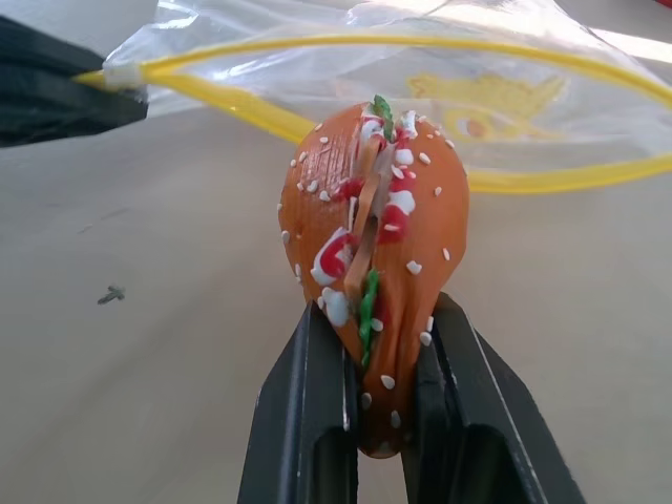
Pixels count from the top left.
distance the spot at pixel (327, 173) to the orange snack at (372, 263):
22 mm
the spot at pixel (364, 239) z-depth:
69 mm
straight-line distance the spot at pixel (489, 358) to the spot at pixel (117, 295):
122 mm
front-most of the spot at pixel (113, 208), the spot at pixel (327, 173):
the spot at pixel (327, 173)
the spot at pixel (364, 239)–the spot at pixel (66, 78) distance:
103 mm
